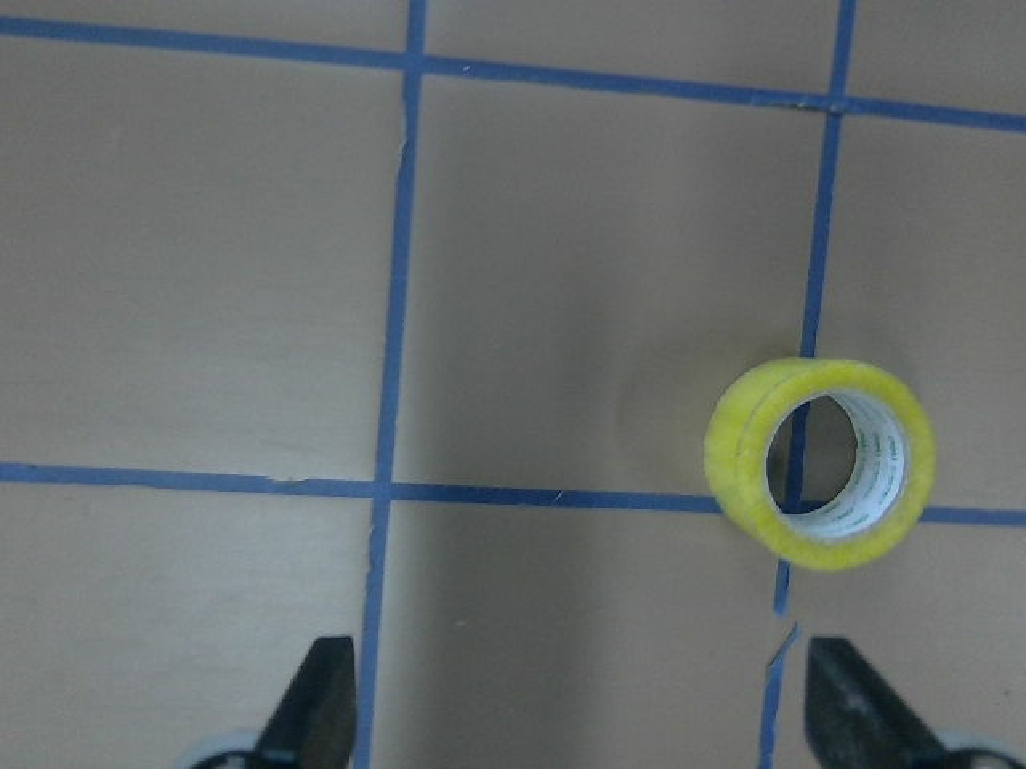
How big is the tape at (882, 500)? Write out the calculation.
True span ≈ 11.8 cm
Edge pixels: (706, 464), (933, 464)
Span in the image = 933 - 706 = 227 px
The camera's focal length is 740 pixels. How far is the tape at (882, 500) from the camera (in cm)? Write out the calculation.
Distance from the camera = focal length * true span / span in the image = 740 * 11.8 / 227 = 38.5 cm
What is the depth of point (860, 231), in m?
0.427
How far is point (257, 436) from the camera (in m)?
0.408
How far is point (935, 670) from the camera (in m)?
0.453
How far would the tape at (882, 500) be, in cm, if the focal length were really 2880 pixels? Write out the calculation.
Distance from the camera = focal length * true span / span in the image = 2880 * 11.8 / 227 = 149.7 cm
